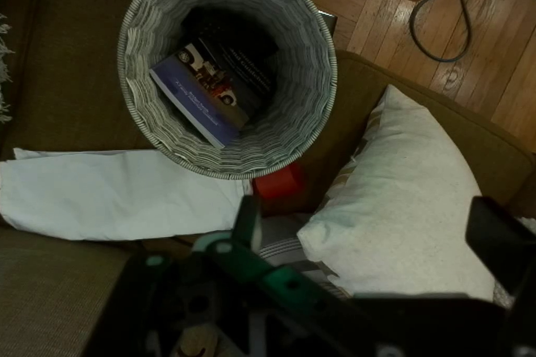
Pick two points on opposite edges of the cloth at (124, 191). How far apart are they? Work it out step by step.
Physical span ~ 18.2 cm
Endpoints: (124, 151), (124, 239)
Span in the image = 239 - 151 = 88 px
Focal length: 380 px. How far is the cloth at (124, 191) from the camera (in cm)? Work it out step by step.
Depth = focal length * physical span / span in the image = 380 * 18.2 / 88 = 78.6 cm
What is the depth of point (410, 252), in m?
0.534
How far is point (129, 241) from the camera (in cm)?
81.1
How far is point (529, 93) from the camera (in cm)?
135.1
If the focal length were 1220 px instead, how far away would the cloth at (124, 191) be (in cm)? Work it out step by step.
Depth = focal length * physical span / span in the image = 1220 * 18.2 / 88 = 252.3 cm
